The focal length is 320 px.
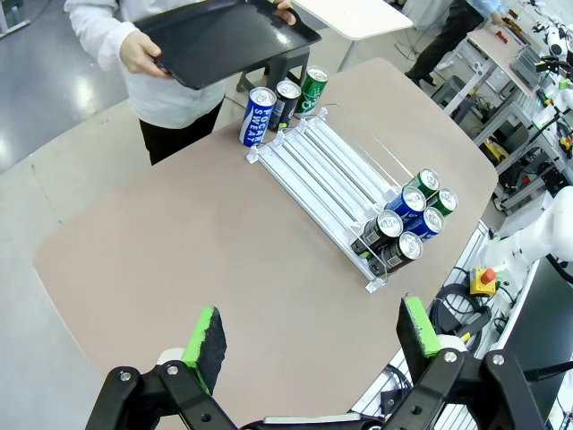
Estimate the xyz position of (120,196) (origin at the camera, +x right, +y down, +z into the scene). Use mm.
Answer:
(-313, -42, 561)

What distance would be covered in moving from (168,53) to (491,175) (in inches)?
39.33

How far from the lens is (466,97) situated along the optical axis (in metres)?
2.190

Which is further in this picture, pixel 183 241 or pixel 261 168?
pixel 261 168

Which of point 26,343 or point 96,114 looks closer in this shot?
point 26,343

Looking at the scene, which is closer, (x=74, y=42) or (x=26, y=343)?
(x=26, y=343)

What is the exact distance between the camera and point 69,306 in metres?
0.455

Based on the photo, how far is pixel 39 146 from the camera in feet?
4.718

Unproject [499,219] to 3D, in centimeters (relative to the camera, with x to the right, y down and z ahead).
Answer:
(168.0, 0.1, 217.7)

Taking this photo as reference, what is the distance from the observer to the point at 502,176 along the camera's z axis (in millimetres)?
2177

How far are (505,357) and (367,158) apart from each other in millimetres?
727

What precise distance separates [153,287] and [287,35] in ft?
2.080

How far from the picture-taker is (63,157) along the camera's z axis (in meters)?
1.456

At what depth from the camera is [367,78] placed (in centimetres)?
92.4

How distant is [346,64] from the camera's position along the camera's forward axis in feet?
4.786

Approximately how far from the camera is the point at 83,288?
47.6 centimetres

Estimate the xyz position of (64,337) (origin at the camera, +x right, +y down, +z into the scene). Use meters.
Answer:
(-0.958, 0.513, 1.112)

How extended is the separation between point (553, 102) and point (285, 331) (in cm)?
251.9

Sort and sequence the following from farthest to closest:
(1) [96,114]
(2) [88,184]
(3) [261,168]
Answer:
(1) [96,114] → (2) [88,184] → (3) [261,168]

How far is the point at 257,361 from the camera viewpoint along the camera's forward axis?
1.673 ft

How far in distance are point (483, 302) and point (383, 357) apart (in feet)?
1.663

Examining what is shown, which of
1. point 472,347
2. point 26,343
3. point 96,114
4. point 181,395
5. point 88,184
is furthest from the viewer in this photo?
point 96,114

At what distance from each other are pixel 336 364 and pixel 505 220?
235.3 cm
